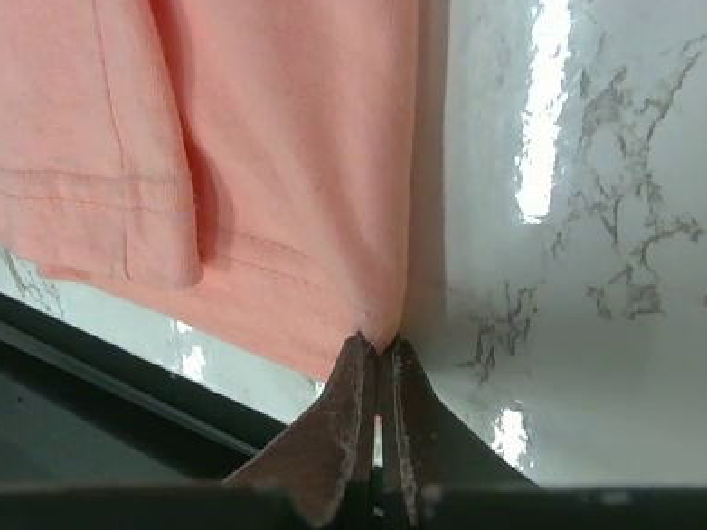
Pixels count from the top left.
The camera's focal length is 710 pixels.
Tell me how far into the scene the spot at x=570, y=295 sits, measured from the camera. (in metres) I'd say 0.124 metres.
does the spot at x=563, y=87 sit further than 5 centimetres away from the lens yep
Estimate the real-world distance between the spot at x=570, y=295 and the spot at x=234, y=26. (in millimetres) I'd say 80 millimetres.
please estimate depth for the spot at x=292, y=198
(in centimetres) Looks like 14.1 centimetres.
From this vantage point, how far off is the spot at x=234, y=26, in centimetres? The depth is 13.5 centimetres.
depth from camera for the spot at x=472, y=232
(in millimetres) Around 131 millimetres.
